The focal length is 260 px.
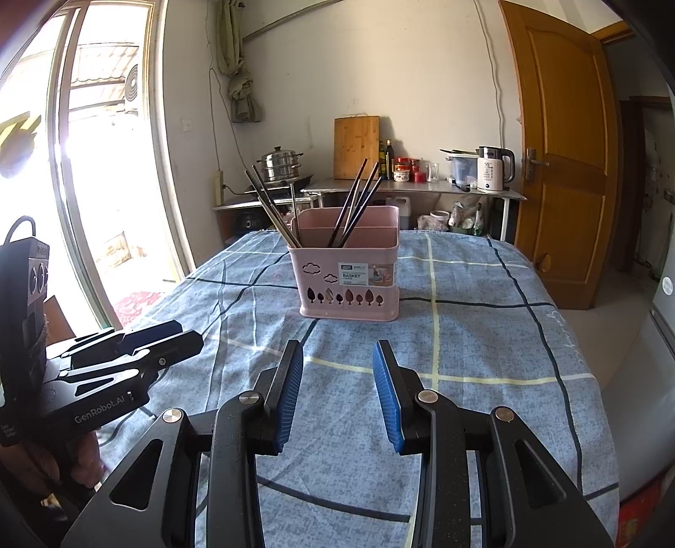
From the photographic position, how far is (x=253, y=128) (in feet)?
5.476

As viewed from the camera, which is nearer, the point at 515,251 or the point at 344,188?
the point at 515,251

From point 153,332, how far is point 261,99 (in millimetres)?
2019

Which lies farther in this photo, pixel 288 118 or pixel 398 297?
pixel 288 118

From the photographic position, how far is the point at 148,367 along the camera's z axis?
118 millimetres

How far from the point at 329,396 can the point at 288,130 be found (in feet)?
6.151

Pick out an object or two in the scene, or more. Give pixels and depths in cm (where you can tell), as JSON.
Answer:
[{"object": "kettle", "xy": [493, 168], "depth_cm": 100.1}, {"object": "cutting board", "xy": [357, 147], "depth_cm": 152.3}, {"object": "glass door", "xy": [85, 177]}, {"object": "counter", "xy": [414, 187], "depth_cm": 126.1}, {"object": "wooden door", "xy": [561, 160]}, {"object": "pink utensil basket", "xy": [347, 274], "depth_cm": 34.1}]

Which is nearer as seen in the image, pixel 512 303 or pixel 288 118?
pixel 512 303

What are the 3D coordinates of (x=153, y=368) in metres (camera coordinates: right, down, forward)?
(-0.110, 0.052, 0.122)

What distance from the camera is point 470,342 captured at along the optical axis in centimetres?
29.0

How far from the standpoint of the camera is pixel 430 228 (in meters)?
1.511

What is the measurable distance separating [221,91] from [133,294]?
2.072 meters

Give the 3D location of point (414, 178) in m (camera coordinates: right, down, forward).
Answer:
(0.485, -0.642, 1.455)

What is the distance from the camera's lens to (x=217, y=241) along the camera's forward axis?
1625 millimetres

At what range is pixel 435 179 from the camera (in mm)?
1410

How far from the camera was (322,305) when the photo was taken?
37.8cm

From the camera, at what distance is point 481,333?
11.80 inches

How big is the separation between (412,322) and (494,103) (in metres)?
1.698
